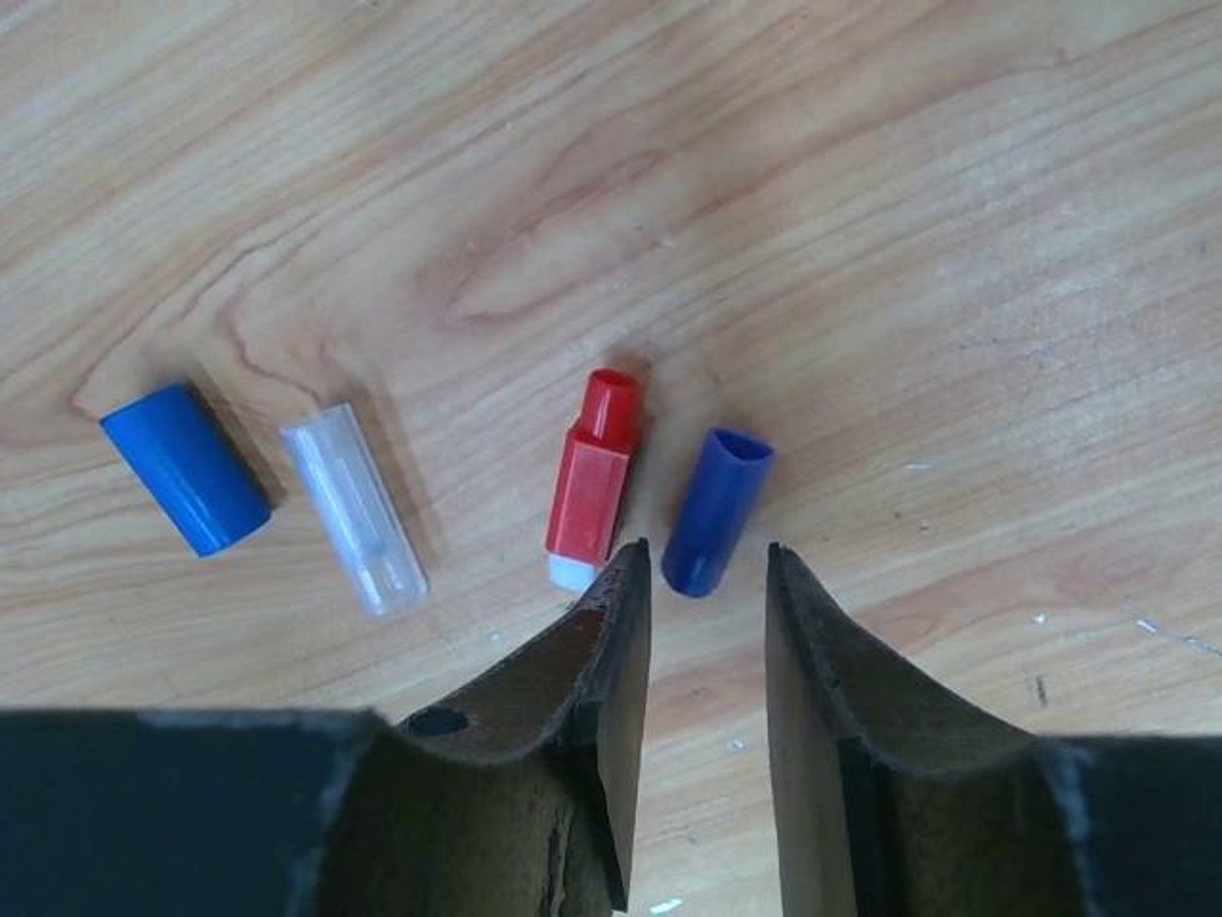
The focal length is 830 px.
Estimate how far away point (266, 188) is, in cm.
14.2
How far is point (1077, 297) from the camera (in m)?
0.14
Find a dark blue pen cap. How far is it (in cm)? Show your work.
Position in the image: (718, 509)
Endpoints: (677, 591), (747, 434)
Size in the image = sqrt((747 - 677)**2 + (591 - 434)**2) = 172 px
Actual size ~ 3.2 cm
Depth = focal length * actual size / size in the image = 830 * 3.2 / 172 = 15.4 cm
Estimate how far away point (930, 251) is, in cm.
13.5
